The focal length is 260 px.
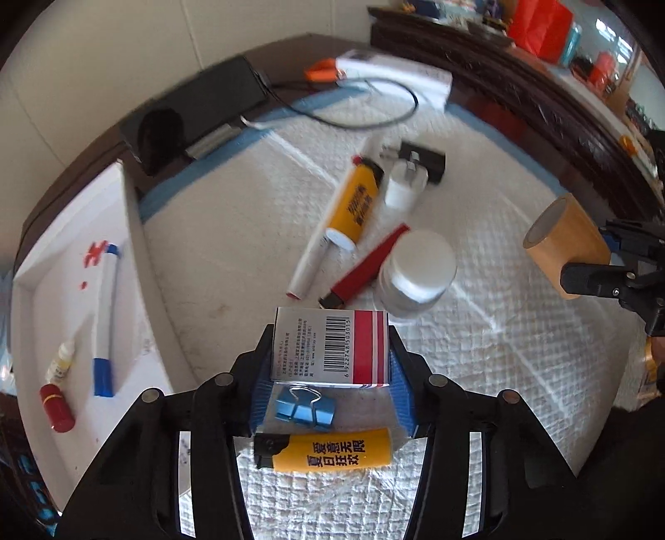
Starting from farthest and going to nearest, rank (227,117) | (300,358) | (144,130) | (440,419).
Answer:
(227,117) → (144,130) → (300,358) → (440,419)

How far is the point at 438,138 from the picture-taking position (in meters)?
0.230

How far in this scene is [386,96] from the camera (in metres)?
0.266

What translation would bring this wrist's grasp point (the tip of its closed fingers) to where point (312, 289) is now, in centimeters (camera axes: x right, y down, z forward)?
(-1.1, -2.3, 3.5)

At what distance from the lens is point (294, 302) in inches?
6.38

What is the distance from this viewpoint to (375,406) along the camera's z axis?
0.133 meters

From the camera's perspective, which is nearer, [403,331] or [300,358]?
[300,358]

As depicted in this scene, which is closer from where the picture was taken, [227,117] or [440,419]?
[440,419]

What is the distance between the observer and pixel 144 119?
0.172m

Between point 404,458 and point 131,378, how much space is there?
195mm

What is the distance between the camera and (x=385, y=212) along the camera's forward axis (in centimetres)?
18.8

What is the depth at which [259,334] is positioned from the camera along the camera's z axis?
15.3 centimetres

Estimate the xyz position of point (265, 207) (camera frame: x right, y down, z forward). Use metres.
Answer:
(-0.050, -0.050, 0.193)

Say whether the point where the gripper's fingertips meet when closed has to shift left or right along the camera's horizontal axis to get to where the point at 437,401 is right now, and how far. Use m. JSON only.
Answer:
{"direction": "right", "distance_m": 0.034}

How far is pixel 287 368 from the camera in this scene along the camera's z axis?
96 millimetres

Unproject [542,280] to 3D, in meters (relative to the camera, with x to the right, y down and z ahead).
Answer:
(0.179, 0.008, 0.160)

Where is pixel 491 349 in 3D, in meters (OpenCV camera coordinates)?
(0.110, 0.052, 0.143)

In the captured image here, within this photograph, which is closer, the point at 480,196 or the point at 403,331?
the point at 403,331

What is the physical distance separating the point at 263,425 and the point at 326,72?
37.9 centimetres

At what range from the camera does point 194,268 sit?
173 mm

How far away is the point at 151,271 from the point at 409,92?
33.5cm

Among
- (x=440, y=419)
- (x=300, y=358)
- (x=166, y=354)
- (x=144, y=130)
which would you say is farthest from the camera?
(x=144, y=130)

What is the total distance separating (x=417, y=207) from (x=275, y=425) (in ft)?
0.603

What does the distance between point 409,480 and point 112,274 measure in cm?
27.5

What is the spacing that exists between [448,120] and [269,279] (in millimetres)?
274

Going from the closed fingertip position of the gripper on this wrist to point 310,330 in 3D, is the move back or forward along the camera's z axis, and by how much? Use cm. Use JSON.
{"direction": "back", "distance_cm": 2.7}

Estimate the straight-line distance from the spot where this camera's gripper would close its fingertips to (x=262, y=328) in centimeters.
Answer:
4.9
